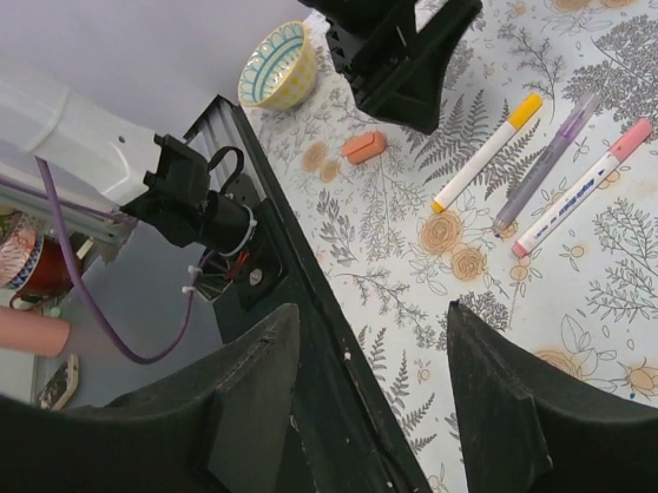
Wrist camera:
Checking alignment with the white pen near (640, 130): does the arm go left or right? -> right
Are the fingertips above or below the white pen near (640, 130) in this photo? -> below
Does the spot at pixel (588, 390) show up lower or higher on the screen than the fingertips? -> lower
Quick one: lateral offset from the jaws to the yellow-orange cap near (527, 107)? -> right: 0.120 m
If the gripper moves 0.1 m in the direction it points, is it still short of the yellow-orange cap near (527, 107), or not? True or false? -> true
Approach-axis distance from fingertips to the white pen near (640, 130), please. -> about 0.179 m
